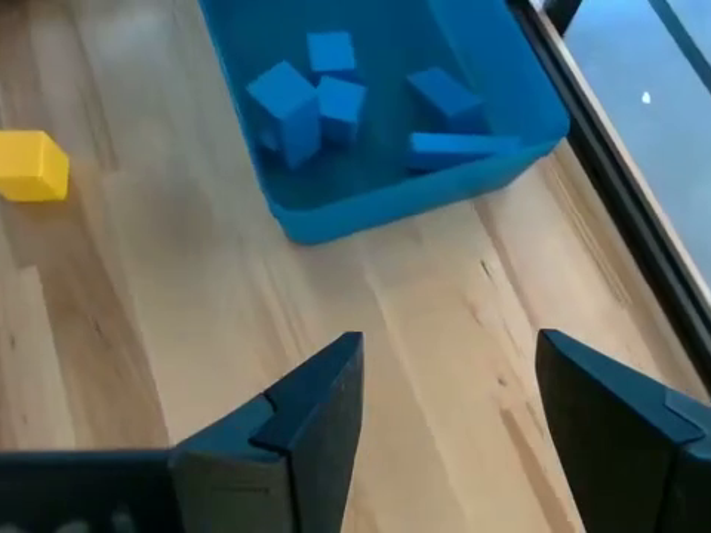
> what depth is the small yellow block at (24, 163) at
Tell me briefly.
Approximately 26.3 cm.
> Estimate how far the small yellow block at (24, 163) sits to the left or right of the gripper tips. Tell me briefly.
Roughly 22.4 cm left.
> up or down, tool frame, gripper line to the small yellow block at (24, 163), how far
Tell me briefly.
Estimate: 1.7 cm up.
